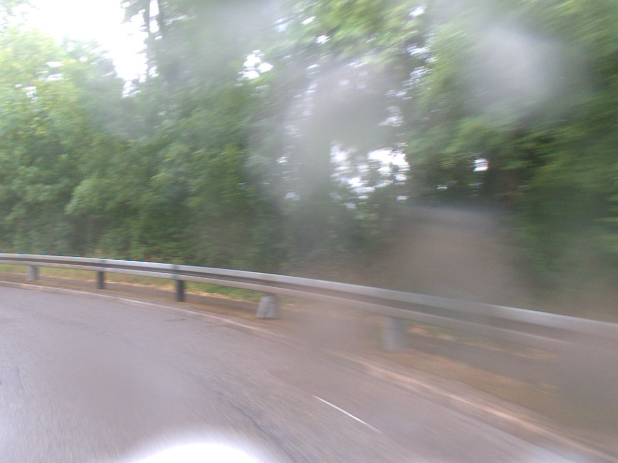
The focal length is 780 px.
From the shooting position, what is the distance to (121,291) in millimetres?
18557

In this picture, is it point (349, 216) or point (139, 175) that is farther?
point (139, 175)

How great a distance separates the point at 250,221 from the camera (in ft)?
70.1

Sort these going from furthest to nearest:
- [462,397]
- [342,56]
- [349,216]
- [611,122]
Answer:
1. [349,216]
2. [342,56]
3. [611,122]
4. [462,397]

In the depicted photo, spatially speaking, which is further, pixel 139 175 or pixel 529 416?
pixel 139 175

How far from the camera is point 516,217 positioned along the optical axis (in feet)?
37.2

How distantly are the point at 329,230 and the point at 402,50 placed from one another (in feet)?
24.2

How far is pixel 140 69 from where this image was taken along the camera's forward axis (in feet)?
72.9

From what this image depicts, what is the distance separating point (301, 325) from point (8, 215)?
2225cm

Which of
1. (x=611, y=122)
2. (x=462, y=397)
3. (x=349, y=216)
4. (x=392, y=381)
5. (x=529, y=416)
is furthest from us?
(x=349, y=216)

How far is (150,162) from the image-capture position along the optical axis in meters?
21.2

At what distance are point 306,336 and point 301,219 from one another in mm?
6845

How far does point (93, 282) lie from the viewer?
2197 cm

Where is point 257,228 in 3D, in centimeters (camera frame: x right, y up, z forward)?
(-142, 8, 2159)

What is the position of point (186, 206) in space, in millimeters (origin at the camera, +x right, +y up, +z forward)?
(-3489, 680, 22092)

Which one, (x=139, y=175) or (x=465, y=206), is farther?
(x=139, y=175)

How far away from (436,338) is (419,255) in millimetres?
4053

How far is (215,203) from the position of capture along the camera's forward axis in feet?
65.3

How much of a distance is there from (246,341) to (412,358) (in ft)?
10.7

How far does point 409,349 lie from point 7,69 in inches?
909

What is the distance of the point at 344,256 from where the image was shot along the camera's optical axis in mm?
17248

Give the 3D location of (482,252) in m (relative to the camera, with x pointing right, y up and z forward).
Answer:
(2.87, -0.33, 13.08)

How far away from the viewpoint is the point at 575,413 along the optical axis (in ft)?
20.0
